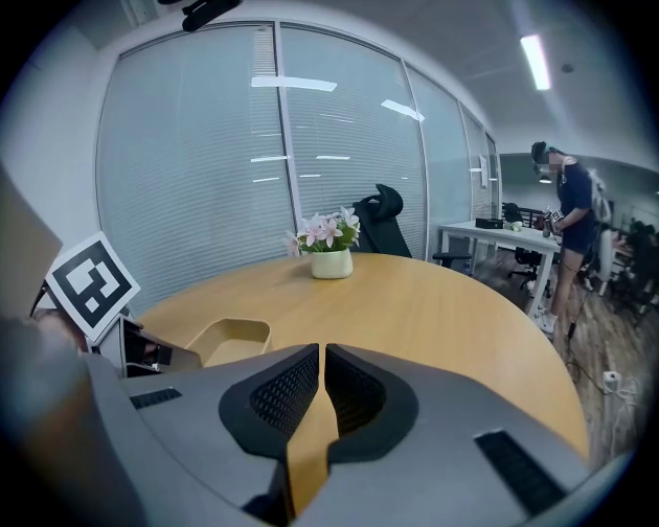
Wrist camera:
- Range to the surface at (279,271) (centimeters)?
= 58.2
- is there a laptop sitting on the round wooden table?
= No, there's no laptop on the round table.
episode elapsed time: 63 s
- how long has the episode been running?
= 63 s
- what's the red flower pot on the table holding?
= Pot's whitish, not red; it holds pink and white flowers.
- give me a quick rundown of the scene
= An office space with a round wooden table in front of the gripper, holding a potted flower arrangement and a tan tray. Behind it are glass partitions with blinds, and on the right someone in dark clothes stands at a white desk. A black-and-white square marker is visible on the left.
